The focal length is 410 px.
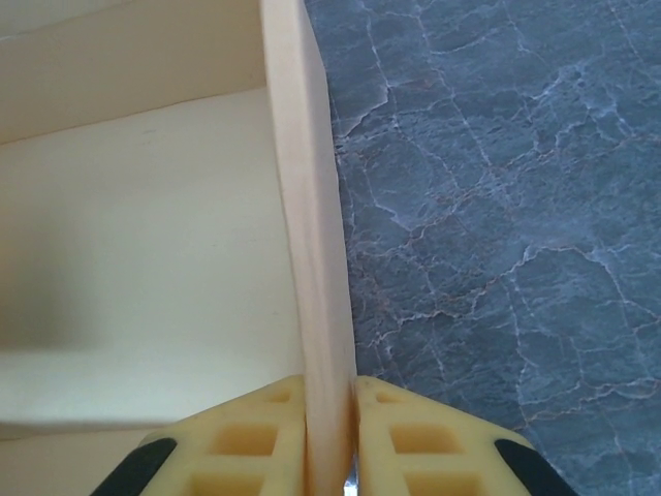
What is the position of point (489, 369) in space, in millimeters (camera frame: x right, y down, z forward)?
(40, 32, 104)

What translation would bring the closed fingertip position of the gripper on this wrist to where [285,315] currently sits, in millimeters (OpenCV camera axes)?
(-14, -16, 16)

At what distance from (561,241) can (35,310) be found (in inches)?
6.18

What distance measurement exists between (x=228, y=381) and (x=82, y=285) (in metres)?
0.057

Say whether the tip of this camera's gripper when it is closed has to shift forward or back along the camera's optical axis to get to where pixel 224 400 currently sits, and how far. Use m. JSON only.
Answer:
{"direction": "forward", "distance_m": 0.019}

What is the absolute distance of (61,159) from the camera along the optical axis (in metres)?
0.129

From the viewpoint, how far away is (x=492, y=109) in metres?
0.108

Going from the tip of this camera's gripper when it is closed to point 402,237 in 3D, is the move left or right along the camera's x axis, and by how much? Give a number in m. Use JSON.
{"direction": "right", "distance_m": 0.018}

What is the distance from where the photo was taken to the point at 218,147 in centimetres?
11.7

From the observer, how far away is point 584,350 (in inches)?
3.91

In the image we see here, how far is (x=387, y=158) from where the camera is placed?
0.113 meters

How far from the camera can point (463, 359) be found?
0.345 ft

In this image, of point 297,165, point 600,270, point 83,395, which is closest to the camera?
point 297,165

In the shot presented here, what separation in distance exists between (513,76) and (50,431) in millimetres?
170

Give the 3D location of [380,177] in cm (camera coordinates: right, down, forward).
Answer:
(1.3, -1.9, 11.4)

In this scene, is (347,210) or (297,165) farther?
(347,210)

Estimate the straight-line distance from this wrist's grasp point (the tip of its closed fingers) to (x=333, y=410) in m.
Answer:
0.027

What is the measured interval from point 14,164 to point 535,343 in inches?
6.70

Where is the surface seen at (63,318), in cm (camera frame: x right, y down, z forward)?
(-8.4, 2.3, 12.5)

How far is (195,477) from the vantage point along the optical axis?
5.8 cm

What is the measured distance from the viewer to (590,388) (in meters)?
0.098

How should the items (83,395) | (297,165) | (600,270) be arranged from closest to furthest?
1. (297,165)
2. (600,270)
3. (83,395)

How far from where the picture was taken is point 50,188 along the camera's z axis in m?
0.130

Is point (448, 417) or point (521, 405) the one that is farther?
point (521, 405)

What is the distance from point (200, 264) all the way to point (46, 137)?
7.1cm

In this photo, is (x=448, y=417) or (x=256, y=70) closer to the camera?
(x=448, y=417)

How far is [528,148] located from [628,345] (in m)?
0.055
